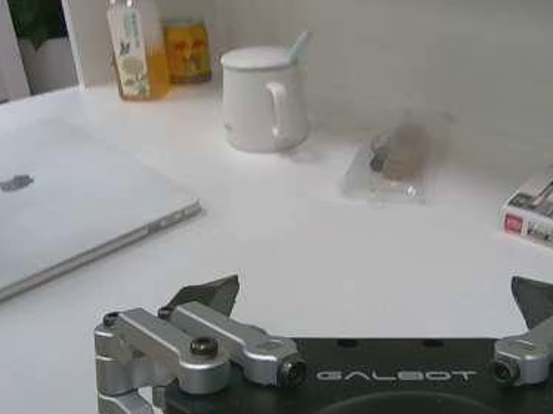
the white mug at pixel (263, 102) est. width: 7.9 cm
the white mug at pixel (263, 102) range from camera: 56.3 cm
